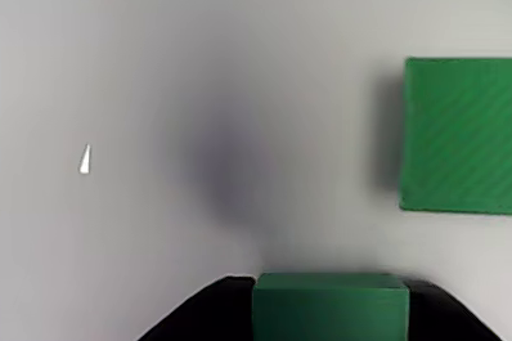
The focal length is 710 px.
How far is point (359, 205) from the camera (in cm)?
10.9
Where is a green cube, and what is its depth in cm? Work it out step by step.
Pixel: (486, 122)
Edges: (481, 213), (487, 60)
Apparent span = sqrt((487 - 481)**2 + (213 - 60)**2) = 153 px
True span ~ 2.1 cm
Distance from the camera = focal length * true span / apparent span = 710 * 2.1 / 153 = 9.7 cm
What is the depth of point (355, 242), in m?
0.109
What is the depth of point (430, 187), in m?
0.094
